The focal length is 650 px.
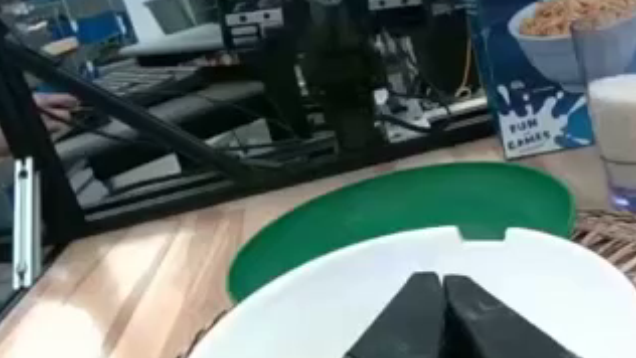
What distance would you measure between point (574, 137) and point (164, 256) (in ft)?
1.399

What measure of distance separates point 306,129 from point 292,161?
1.349 feet

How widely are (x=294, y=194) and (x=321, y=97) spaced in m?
0.114

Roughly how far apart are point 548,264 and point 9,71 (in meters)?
0.663

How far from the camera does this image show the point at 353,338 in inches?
12.78

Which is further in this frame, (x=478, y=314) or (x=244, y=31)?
(x=244, y=31)

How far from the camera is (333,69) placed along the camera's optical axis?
0.728 m

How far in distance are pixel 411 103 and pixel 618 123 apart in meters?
0.403

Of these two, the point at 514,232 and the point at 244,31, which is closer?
the point at 514,232

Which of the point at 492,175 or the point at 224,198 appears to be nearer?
the point at 492,175

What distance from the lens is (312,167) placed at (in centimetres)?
77.6

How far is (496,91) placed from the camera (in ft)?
2.015

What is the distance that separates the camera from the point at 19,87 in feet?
2.499

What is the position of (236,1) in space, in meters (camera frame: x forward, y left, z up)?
(0.581, 0.069, 0.155)

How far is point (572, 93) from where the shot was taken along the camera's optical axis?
605 mm

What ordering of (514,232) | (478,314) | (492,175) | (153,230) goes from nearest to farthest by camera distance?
(478,314) → (514,232) → (492,175) → (153,230)

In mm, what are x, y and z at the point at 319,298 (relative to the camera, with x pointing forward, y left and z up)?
(325, -1, -59)

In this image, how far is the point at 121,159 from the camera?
100.7 centimetres

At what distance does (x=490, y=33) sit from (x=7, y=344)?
1.668 ft

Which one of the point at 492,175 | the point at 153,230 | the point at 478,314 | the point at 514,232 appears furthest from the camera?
the point at 153,230

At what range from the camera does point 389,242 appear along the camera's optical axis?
1.082ft

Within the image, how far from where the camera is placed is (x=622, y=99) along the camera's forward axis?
455mm

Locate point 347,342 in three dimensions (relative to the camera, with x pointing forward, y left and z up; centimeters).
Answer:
(32.3, -1.5, -8.1)
